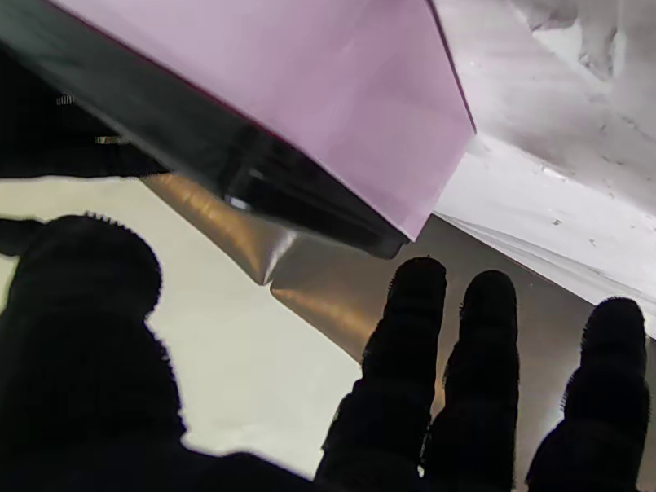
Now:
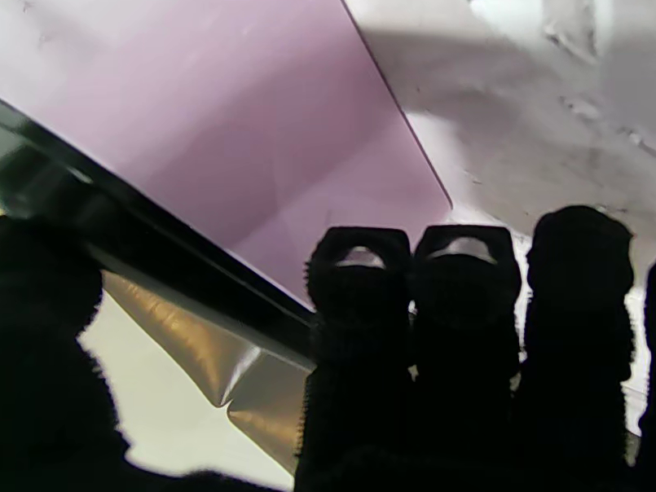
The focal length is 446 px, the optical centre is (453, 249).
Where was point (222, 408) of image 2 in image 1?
[265, 286]
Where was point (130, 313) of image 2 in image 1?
[168, 202]
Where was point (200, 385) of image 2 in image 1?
[242, 266]
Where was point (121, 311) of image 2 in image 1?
[159, 201]
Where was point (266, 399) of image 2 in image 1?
[304, 279]
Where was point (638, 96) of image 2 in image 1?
[636, 104]
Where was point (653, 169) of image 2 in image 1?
[642, 142]
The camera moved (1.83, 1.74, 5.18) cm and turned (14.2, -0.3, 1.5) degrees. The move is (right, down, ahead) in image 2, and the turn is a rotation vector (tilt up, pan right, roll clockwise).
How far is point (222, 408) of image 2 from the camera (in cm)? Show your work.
In image 1: (265, 286)
Lens distortion: small
Without the rotation = (265, 286) rotated by (-14.2, 0.3, -1.5) degrees = (260, 407)
Parallax in x = 260 − 222 = 38 px
Pixels from centre = 260 − 453 = -193 px
Depth = (focal length × move right − pixels from centre × move ahead) / parallax = (446 × 1.83 − (-193) × 5.18) / 38 = (816.18 − (-999.74)) / 38 = 1815.92 / 38 = 47.8 cm
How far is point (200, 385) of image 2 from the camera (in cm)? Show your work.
In image 1: (242, 266)
Lens distortion: small
Without the rotation = (242, 266) rotated by (-14.2, 0.3, -1.5) degrees = (238, 386)
Parallax in x = 238 − 200 = 38 px
Pixels from centre = 238 − 453 = -215 px
Depth = (focal length × move right − pixels from centre × move ahead) / parallax = (446 × 1.83 − (-215) × 5.18) / 38 = (816.18 − (-1113.7)) / 38 = 1929.88 / 38 = 50.8 cm
